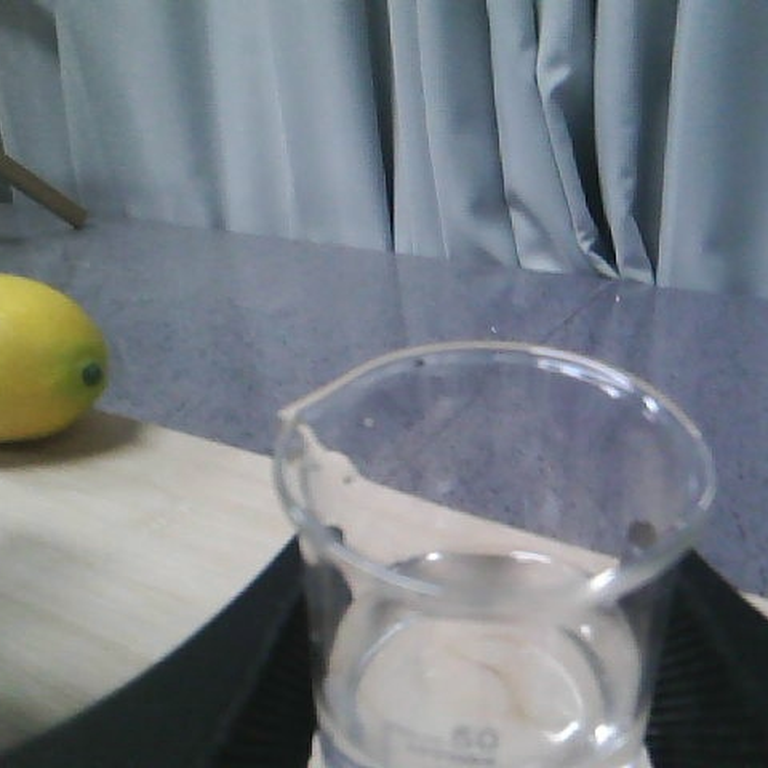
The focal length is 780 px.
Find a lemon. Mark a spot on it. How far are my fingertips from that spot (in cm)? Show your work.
Where the fingertips would meet: pixel (496, 579), depth ≈ 11.7 cm
Lemon: pixel (40, 348), depth ≈ 28.8 cm
Ahead = object depth - fingertip depth = 28.8 - 11.7 = 17.1 cm
Right of the fingertips ≈ -16.5 cm
Down from the fingertips ≈ -3.9 cm
Distance = √(ahead² + right² + down²) = √(17.1² + (-16.5)² + (-3.9)²) = 24.1 cm
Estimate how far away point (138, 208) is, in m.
0.789
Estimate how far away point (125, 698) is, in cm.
7.3
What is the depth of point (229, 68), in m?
0.706
